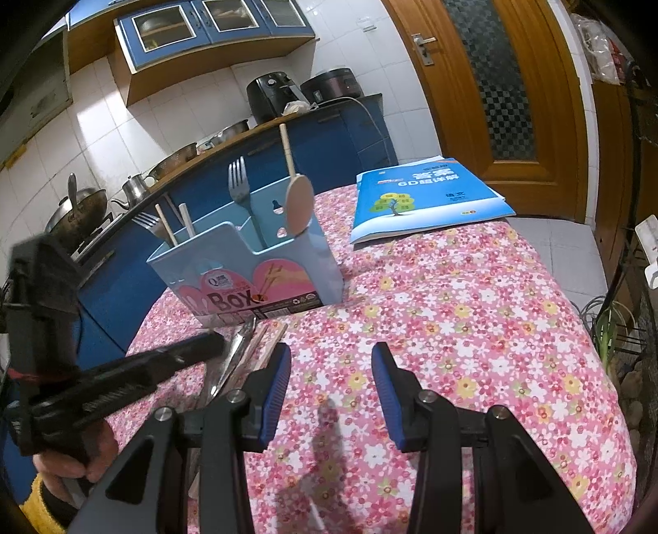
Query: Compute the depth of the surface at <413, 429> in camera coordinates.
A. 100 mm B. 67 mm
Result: B
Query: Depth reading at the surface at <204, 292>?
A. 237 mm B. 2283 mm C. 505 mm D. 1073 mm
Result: A
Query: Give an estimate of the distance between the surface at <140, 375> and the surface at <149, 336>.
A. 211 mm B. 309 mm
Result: B
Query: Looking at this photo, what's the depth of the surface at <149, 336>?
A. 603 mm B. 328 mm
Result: B
